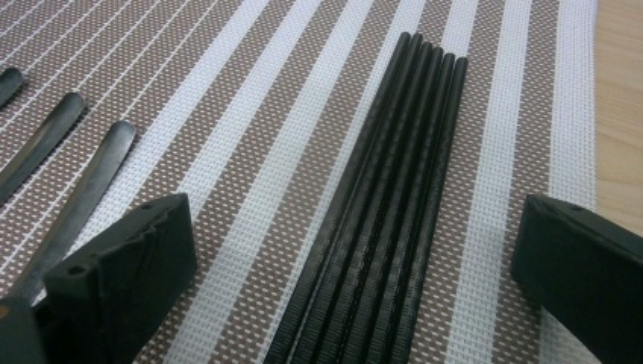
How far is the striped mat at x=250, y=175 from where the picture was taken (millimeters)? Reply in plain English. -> That's 110 millimeters.
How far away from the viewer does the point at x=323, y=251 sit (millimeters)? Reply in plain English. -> The depth is 96 millimeters.
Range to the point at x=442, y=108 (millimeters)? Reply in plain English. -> Around 119 millimeters.
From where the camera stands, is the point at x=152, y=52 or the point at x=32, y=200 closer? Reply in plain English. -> Going with the point at x=32, y=200.
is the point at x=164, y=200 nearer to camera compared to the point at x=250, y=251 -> Yes.
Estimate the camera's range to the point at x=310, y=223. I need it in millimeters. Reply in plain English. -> 102 millimeters.
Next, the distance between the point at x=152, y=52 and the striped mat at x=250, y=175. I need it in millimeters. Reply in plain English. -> Approximately 75 millimeters.
